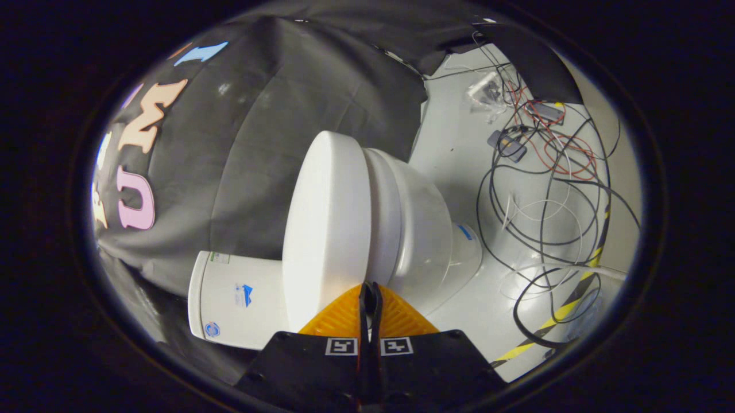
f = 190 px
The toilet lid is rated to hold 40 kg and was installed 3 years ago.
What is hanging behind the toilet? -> A dark sheet or curtain with colorful letters on it hangs behind the toilet.
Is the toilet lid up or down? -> Down
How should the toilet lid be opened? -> Lift its front edge gently
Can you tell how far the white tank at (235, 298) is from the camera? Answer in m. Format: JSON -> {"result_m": 0.318}
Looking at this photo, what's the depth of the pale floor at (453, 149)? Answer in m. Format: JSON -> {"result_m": 0.531}
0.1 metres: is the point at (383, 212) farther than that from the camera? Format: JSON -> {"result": true}
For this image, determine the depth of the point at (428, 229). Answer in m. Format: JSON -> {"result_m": 0.164}
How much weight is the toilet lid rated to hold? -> The toilet lid is rated to hold 40 kg.
